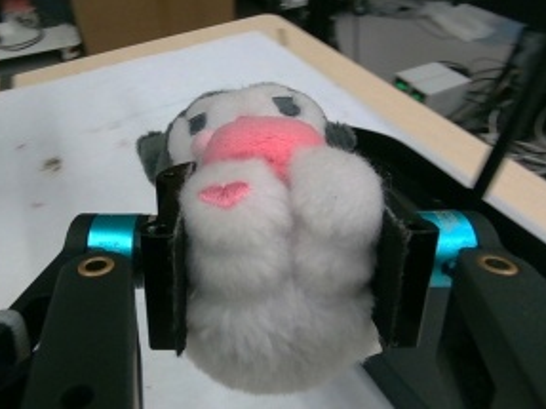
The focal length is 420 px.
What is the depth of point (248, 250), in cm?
7.4
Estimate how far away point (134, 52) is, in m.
0.620
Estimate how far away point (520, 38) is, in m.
1.341
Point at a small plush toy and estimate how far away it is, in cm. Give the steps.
Location: (280, 202)
Endpoints: (187, 258), (383, 210)
Apparent size = √((383 - 187)² + (258 - 210)²) = 202 px
True size ≈ 3.9 cm
Distance = focal length · true size / apparent size = 420 · 3.9 / 202 = 8.1 cm
